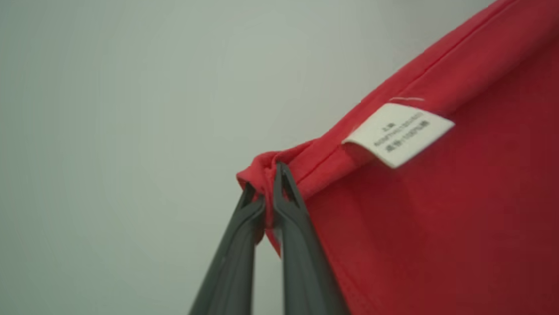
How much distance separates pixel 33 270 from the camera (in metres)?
0.339

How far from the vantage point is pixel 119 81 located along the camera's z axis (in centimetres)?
38.0

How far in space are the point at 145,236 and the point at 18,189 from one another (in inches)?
8.17

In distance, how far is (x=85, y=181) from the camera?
367 millimetres

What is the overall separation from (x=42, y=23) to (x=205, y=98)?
0.946 ft

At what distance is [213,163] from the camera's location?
1.380 feet

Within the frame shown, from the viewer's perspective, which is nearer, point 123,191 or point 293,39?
point 123,191

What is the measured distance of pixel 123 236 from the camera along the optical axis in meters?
0.380

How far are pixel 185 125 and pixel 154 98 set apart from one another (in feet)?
0.226

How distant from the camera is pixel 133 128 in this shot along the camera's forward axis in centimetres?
38.6

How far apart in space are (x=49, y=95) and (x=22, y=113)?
50mm

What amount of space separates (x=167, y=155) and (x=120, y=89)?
0.436ft

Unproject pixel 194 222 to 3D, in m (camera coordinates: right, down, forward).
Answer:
(-0.145, 0.111, 0.411)

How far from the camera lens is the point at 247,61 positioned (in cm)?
44.0

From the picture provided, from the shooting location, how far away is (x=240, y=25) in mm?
438

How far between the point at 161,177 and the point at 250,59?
0.262m

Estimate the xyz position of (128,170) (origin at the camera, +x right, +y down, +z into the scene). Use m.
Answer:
(-0.248, 0.022, 0.384)

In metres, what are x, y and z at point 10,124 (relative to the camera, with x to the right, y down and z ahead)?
(-0.421, -0.050, 0.336)

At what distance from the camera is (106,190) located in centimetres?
37.5
